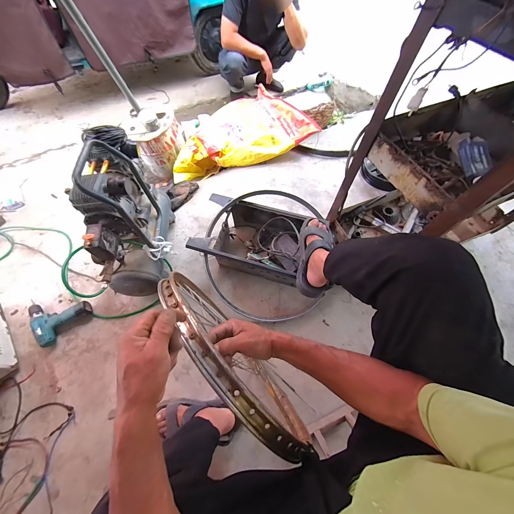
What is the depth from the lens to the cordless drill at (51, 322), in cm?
88.4
